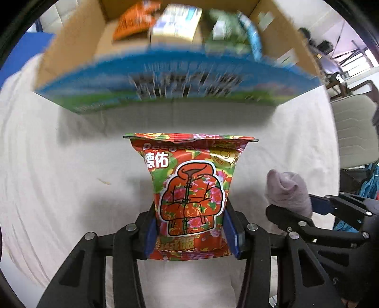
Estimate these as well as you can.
Question: Between the red flowered wet-wipe packet at x=190, y=189 and the spot at x=183, y=118, how much farther out is the latter in cm? Tell me briefly.
Answer: Around 10.3 cm deeper.

Question: Between the spot at x=278, y=250 and the spot at x=94, y=155, how much farther out is the latter in cm? Tell me briefly.
Answer: Around 11.4 cm deeper.

Question: Between the spot at x=235, y=154 and the spot at x=303, y=124, how much farther out is the latter in cm? Tell me briefly.
Answer: Around 13.1 cm deeper.

Question: Between the spot at x=176, y=149 and the spot at x=142, y=270, how much farther out is the latter in cm? Tell me briefly.
Answer: Around 8.3 cm deeper.

Question: Can you estimate how far the red flowered wet-wipe packet at x=190, y=189 is from the spot at x=176, y=149 in cm? Tell me briefly.
Answer: Approximately 2.7 cm.

Question: Determine the distance from the spot at x=94, y=155 to the spot at x=183, y=118. Answer in cm. Tell me briefly.
Answer: About 14.0 cm, straight-line.

